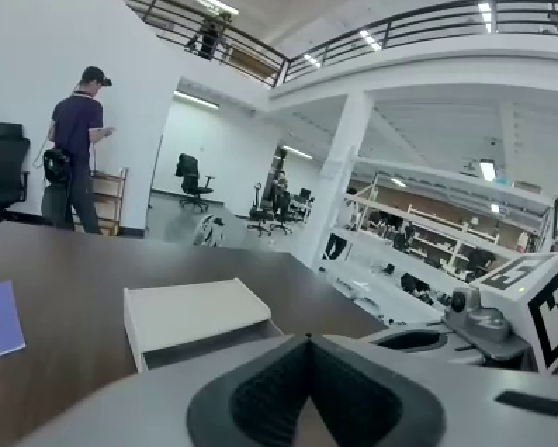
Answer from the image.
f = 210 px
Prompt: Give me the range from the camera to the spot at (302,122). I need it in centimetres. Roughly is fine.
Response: 530 cm.

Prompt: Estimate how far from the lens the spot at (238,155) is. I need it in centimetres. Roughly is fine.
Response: 571 cm.

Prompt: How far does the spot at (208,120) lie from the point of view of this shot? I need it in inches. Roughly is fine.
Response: 200 in.

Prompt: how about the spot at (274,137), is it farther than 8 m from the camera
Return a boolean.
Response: False

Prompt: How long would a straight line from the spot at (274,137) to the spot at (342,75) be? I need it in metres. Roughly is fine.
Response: 3.63 m.

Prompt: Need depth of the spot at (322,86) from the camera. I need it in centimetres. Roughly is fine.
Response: 292 cm.

